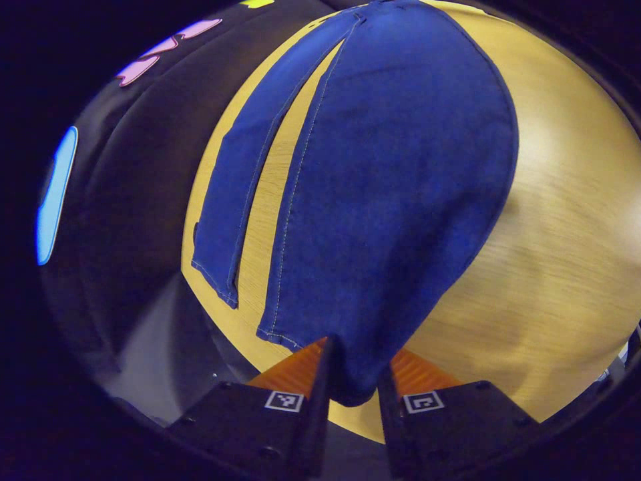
Q1. Which is the closer of the two, the jeans seen at x=390, y=187 or pixel x=420, y=386?
A1. pixel x=420, y=386

Q2. Can you tell how far pixel x=446, y=226 is from the camera?
A2. 112 millimeters

Q3. Report the depth value at pixel x=430, y=339.
A3. 116 millimeters

Q4. From the camera, how far is pixel x=525, y=207?
A4. 80 millimeters

Q5. Pixel x=471, y=341 — depth?
A5. 97 millimeters

Q6. Find the depth of pixel x=458, y=205.
A6. 106 millimeters

Q7. How far into the scene is pixel x=517, y=360, counting from the camera?
A7. 70 millimeters

Q8. How much distance lies between pixel x=446, y=226 and the jeans seen at x=390, y=187, point to point?
A8. 48 millimeters

